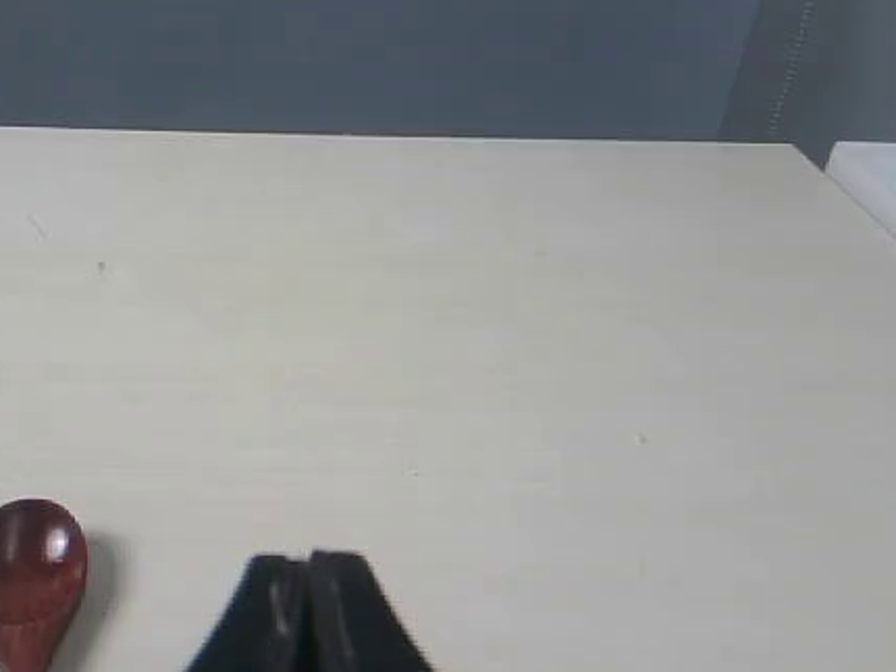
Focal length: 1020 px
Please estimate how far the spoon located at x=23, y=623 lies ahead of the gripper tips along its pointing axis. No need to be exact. I'd say 0.17 m.
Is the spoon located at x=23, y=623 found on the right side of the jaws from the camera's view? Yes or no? no
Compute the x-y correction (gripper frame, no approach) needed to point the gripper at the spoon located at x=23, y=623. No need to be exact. It's 0.09 m left and 0.12 m down in the gripper's frame.
